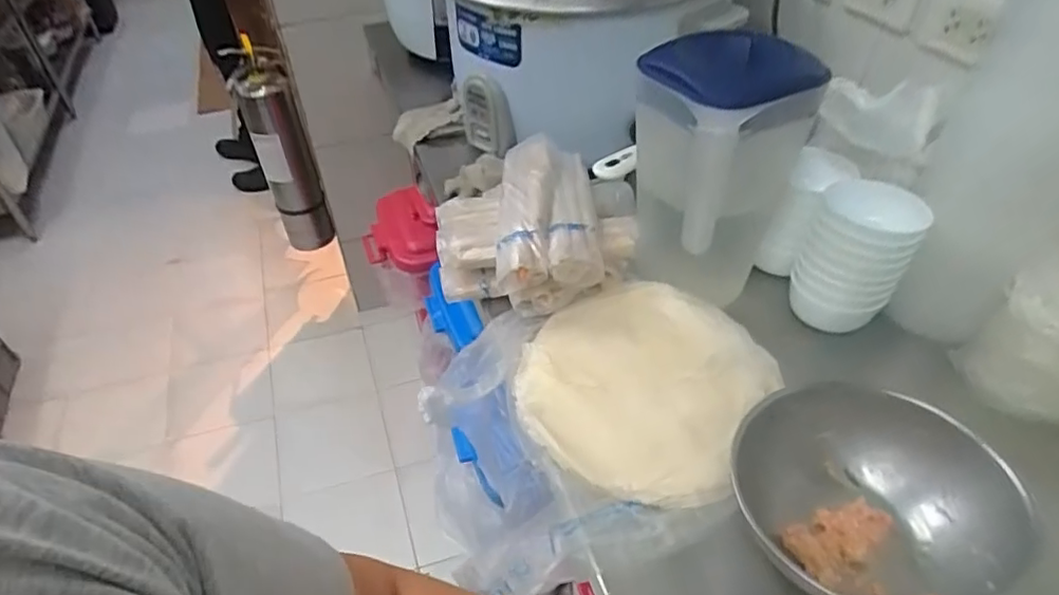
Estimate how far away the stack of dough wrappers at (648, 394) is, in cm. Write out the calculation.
Edge pixels: (518, 365), (731, 477)
Actual size ≈ 25.5 cm
Size in the image = √((731 − 518)² + (477 − 365)²) = 241 px
Focal length ≈ 620 px
Depth = focal length × actual size / size in the image = 620 × 25.5 / 241 = 65.6 cm
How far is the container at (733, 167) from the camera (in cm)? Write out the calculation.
Edge pixels: (724, 30), (724, 306)
Actual size ≈ 30.3 cm
Size in the image = 306 − 30 = 276 px
Depth = focal length × actual size / size in the image = 620 × 30.3 / 276 = 68.1 cm
